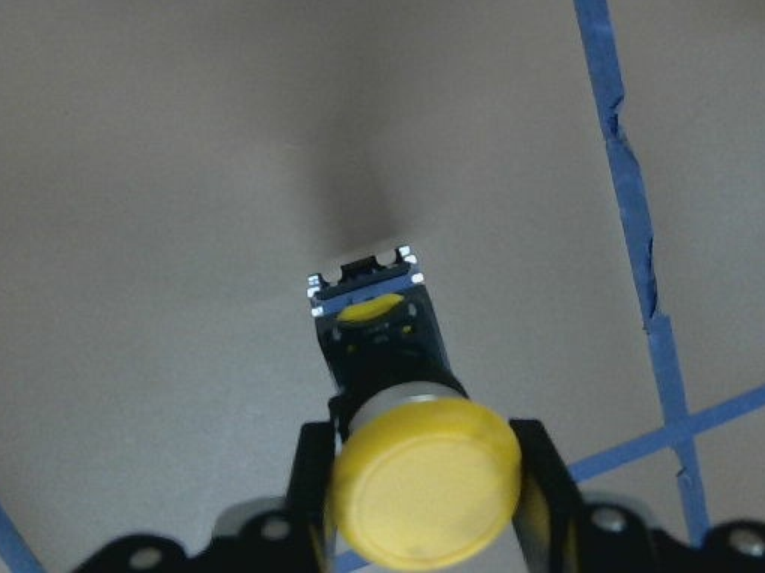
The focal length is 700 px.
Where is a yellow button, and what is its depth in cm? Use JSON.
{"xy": [423, 491], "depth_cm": 13.7}
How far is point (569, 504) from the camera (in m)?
0.120
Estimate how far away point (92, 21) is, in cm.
19.3
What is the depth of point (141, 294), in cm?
21.9
